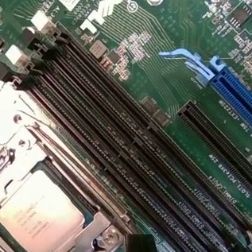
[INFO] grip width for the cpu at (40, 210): 3.8 cm
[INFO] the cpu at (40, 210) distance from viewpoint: 17.1 cm
